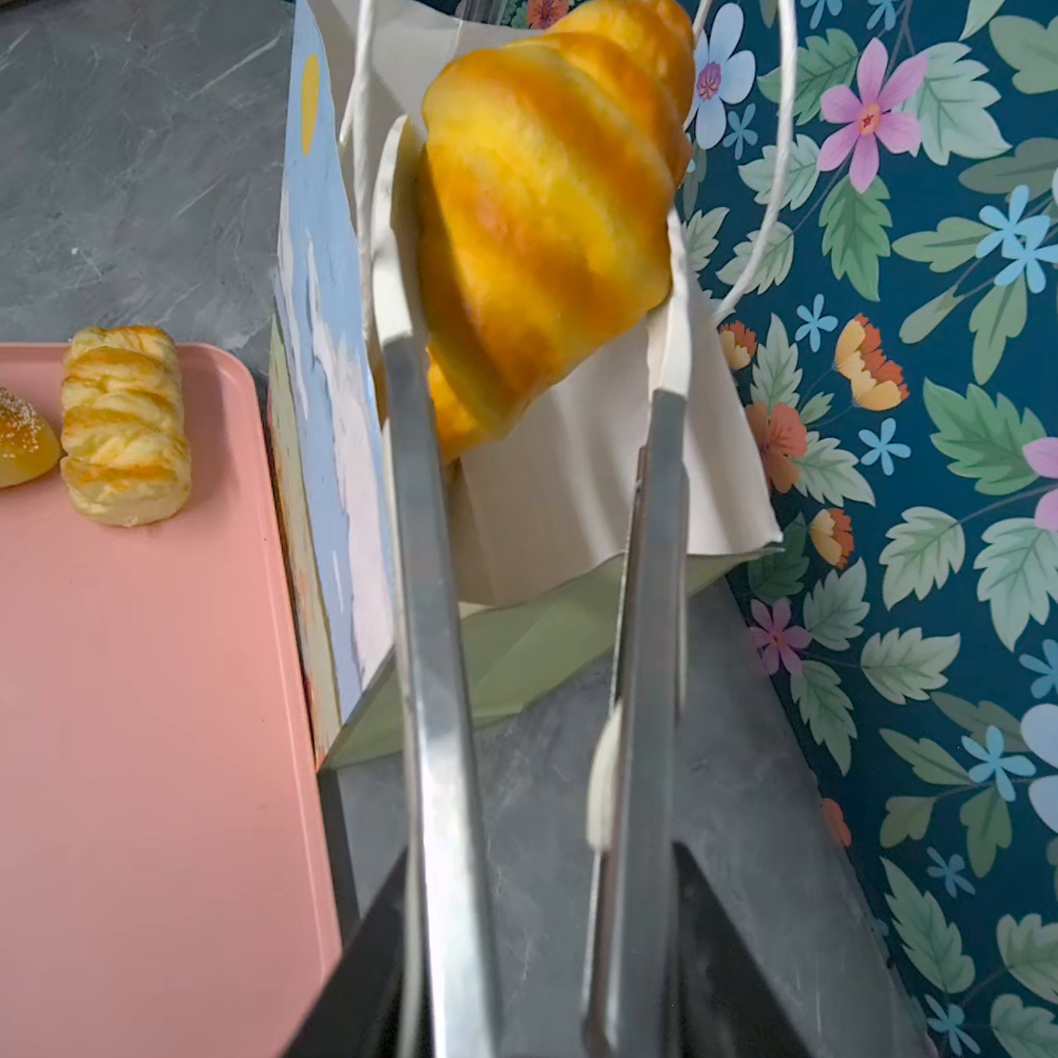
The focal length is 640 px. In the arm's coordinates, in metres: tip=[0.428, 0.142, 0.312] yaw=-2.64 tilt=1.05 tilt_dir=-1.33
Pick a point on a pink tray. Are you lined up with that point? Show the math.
Pink tray: pixel (29, 748)
Where the gripper would land if lowered straight down: (532, 874)
Gap right in the image ~ -0.133 m
Gap up in the image ~ 0.059 m
Image right, in the arm's axes = (cos(yaw), sin(yaw)) = (cos(-2.64), sin(-2.64)) = (-0.877, -0.481)
Image up, in the arm's axes = (-sin(yaw), cos(yaw)) = (0.481, -0.877)
Move = gap right * image right + gap up * image up = -0.133 * (-0.877, -0.481) + 0.059 * (0.481, -0.877) = (0.145, 0.012) m
Target = tip + move = (0.428, 0.142) + (0.145, 0.012) = (0.573, 0.154) m
Distance to move = sqrt(0.145**2 + 0.012**2) = 0.145 m
Lined up (within 0.02 m)? 0.145 >= 0.02, so no
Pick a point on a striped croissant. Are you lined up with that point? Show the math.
Striped croissant: pixel (542, 217)
Where the gripper would land if lowered straight down: (532, 874)
Gap right in the image ~ -0.012 m
Gap up in the image ~ 0.094 m
Image right, in the arm's axes = (cos(yaw), sin(yaw)) = (cos(-2.64), sin(-2.64)) = (-0.877, -0.481)
Image up, in the arm's axes = (-sin(yaw), cos(yaw)) = (0.481, -0.877)
Move = gap right * image right + gap up * image up = -0.012 * (-0.877, -0.481) + 0.094 * (0.481, -0.877) = (0.056, -0.077) m
Target = tip + move = (0.428, 0.142) + (0.056, -0.077) = (0.484, 0.065) m
Distance to move = sqrt(0.056**2 + (-0.077)**2) = 0.095 m
Lined up (within 0.02 m)? 0.095 >= 0.02, so no
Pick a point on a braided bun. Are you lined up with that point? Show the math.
Braided bun: pixel (124, 423)
Where the gripper would land if lowered straight down: (532, 874)
Gap right in the image ~ -0.129 m
Gap up in the image ~ 0.209 m
Image right, in the arm's axes = (cos(yaw), sin(yaw)) = (cos(-2.64), sin(-2.64)) = (-0.877, -0.481)
Image up, in the arm's axes = (-sin(yaw), cos(yaw)) = (0.481, -0.877)
Move = gap right * image right + gap up * image up = -0.129 * (-0.877, -0.481) + 0.209 * (0.481, -0.877) = (0.214, -0.121) m
Target = tip + move = (0.428, 0.142) + (0.214, -0.121) = (0.642, 0.021) m
Distance to move = sqrt(0.214**2 + (-0.121)**2) = 0.246 m
Lined up (within 0.02 m)? 0.246 >= 0.02, so no
